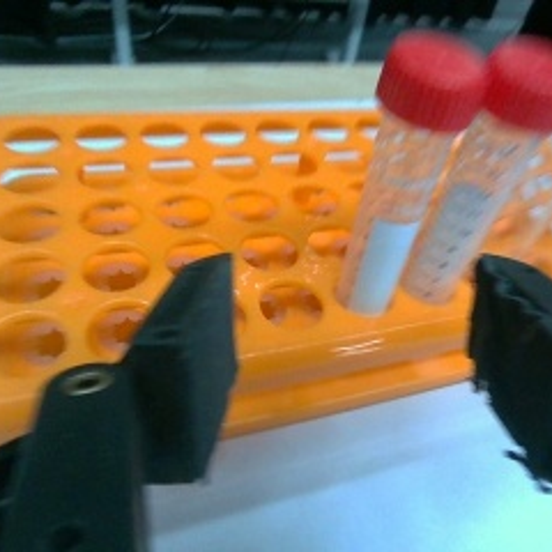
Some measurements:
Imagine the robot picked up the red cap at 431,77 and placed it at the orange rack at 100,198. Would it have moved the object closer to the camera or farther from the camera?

farther

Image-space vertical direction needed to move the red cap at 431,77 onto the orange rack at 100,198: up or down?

down

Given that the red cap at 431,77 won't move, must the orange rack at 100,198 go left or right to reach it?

right

